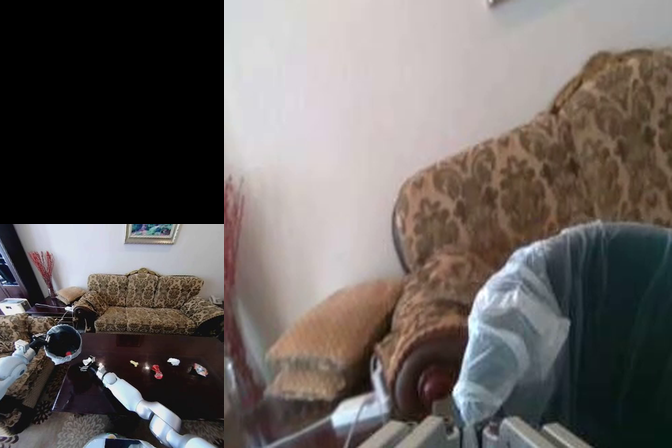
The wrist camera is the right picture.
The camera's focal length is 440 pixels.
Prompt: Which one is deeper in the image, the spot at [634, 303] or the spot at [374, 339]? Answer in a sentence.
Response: The spot at [374, 339], it's more distant.

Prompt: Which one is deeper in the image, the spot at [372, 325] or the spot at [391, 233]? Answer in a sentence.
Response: The spot at [391, 233], it's more distant.

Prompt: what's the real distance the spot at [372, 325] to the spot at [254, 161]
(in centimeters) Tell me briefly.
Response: About 85 centimeters.

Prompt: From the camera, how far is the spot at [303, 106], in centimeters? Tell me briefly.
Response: Around 198 centimeters.

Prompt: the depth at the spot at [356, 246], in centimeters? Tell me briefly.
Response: 202 centimeters.

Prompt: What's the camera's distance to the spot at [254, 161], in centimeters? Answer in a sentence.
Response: I'd estimate 197 centimeters.

